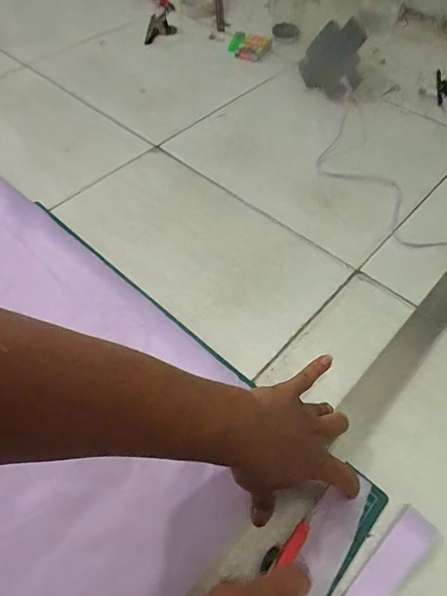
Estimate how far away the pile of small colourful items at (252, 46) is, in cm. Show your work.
Endpoints: (229, 42), (268, 51)
True span ~ 8.5 cm
Span in the image = sqrt((268 - 229)**2 + (51 - 42)**2) = 40 px
Focal length ~ 410 px
Depth = focal length * true span / span in the image = 410 * 8.5 / 40 = 87.1 cm
